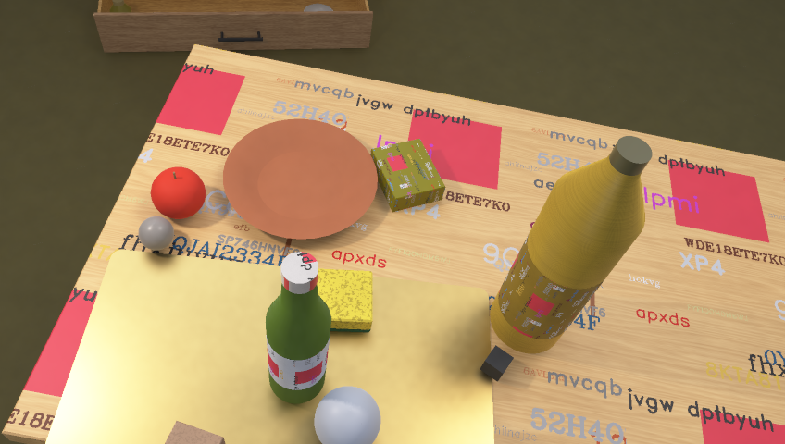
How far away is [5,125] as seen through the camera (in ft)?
5.718

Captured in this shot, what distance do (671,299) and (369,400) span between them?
42.6cm

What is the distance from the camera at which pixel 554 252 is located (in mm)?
624

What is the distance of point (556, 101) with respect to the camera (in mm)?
2062

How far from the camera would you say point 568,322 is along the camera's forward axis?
722 mm

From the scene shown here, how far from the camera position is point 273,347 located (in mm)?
610

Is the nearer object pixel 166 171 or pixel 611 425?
pixel 611 425

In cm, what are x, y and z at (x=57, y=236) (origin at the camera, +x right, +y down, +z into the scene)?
(-79.1, 3.4, 157.6)

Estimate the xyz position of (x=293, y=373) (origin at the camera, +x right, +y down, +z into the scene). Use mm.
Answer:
(-94, 145, 637)

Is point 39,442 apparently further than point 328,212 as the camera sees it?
No

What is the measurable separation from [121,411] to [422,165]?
0.461m

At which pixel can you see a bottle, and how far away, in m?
(572,248), 0.603 m

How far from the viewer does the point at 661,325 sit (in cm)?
82.0

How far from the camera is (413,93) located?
0.998 m

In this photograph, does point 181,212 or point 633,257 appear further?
point 633,257

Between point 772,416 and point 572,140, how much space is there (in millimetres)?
442

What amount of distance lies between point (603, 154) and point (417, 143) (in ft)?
0.934

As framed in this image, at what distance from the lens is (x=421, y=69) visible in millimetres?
2066
